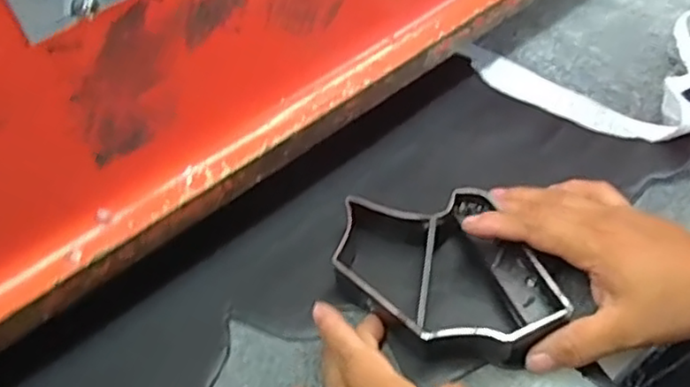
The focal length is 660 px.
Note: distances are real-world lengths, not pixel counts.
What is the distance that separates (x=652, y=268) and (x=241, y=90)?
0.262 metres

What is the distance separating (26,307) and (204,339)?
4.17 inches

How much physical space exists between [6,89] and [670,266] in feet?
1.168

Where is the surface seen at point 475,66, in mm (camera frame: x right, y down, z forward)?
(110, -107, 559)

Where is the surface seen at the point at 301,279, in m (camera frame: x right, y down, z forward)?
(-0.029, 0.058, 0.446)

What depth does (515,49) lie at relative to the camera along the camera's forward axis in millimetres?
576

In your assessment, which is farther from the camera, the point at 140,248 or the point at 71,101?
the point at 140,248

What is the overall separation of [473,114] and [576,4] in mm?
175

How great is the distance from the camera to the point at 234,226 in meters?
0.468

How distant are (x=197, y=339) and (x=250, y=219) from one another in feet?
0.309

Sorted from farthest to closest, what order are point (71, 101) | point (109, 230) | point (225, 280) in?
point (225, 280) → point (109, 230) → point (71, 101)

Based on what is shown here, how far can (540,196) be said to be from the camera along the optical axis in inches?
17.44

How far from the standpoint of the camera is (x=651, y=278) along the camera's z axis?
1.196 feet

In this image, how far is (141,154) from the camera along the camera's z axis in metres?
0.393

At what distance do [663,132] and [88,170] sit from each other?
39.1 cm

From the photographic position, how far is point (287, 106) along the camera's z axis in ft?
1.455

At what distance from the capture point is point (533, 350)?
1.271 feet

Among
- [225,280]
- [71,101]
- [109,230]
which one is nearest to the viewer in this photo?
[71,101]

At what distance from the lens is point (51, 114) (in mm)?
343

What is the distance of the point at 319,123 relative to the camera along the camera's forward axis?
0.452 m

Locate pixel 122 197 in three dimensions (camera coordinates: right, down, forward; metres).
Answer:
(-0.134, 0.002, 0.401)

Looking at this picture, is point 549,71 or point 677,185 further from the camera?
point 549,71

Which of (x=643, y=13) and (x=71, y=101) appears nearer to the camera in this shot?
(x=71, y=101)
